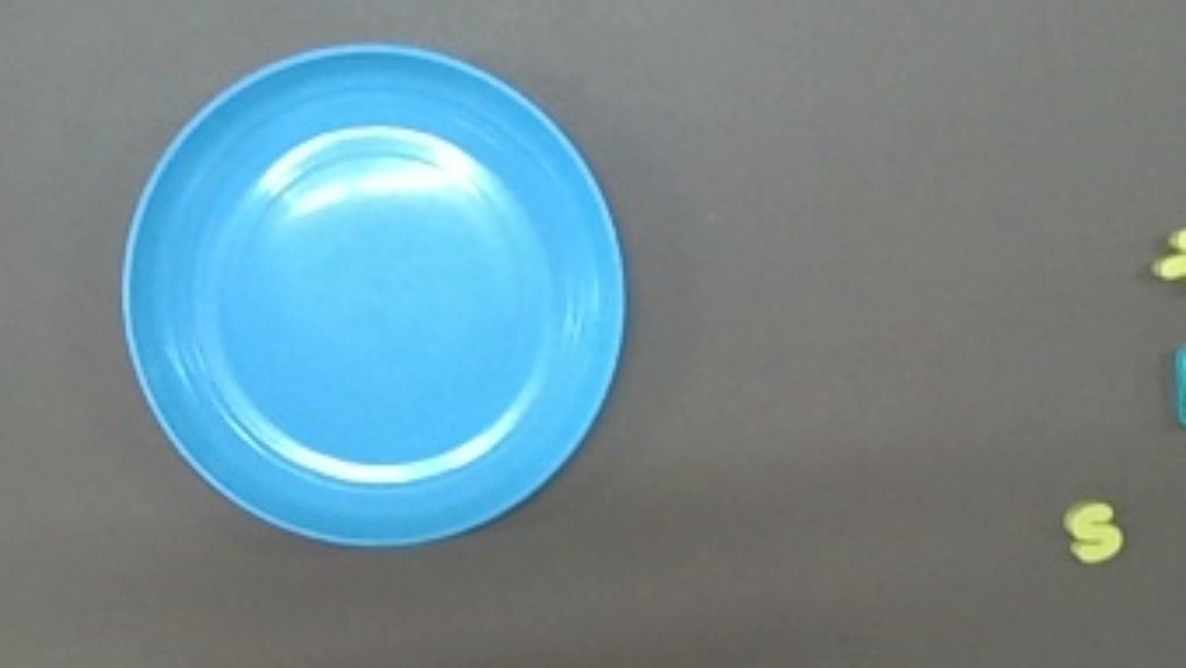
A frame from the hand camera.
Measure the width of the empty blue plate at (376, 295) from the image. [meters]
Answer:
I'd put it at 0.201 m.
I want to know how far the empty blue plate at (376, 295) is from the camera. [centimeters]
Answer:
Estimated at 54.9 cm.
